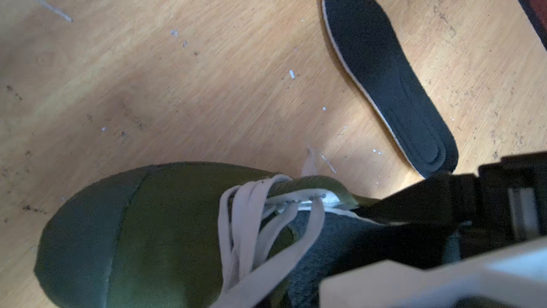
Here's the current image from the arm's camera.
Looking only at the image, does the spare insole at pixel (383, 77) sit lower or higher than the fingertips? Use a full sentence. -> In the image, the spare insole at pixel (383, 77) appears higher than the fingertips.
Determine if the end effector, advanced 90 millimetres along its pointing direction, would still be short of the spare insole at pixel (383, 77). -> Yes.
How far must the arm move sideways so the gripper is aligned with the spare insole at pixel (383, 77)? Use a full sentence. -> The left-right offset of the spare insole at pixel (383, 77) with respect to the end effector is 12.9 centimetres to the right.
